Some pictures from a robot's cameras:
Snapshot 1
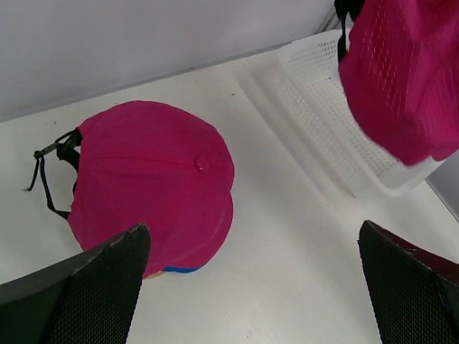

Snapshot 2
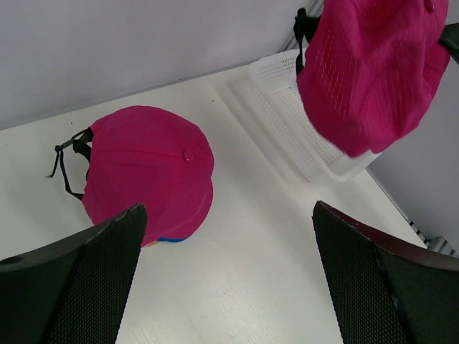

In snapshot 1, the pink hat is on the right.
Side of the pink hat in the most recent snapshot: right.
